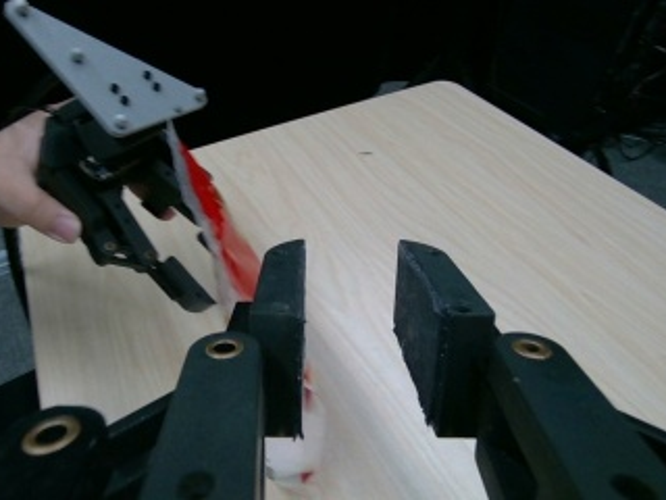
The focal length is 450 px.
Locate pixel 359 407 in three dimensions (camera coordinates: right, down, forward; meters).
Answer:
(0.018, 0.113, 0.325)

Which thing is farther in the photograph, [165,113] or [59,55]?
[165,113]

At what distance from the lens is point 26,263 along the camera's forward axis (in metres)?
0.41

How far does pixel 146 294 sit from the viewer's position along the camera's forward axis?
38.9 cm

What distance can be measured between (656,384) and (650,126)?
177.8 cm

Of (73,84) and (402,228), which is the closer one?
(73,84)

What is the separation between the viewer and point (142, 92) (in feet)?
0.73

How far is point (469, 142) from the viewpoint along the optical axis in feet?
1.85

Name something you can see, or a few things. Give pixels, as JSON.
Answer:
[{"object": "packet", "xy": [217, 221]}]

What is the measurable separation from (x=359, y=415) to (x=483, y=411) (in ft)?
0.84

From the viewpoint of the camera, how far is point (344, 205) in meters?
0.48

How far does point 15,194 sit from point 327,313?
236 millimetres

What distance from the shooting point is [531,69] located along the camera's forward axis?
4.813 feet

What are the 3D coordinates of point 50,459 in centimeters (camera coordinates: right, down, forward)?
(-3.3, 2.4, 5.1)

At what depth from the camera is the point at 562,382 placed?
64 mm

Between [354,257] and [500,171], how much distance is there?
220 mm

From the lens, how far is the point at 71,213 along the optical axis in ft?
0.80

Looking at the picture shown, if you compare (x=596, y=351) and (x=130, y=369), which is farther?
(x=596, y=351)
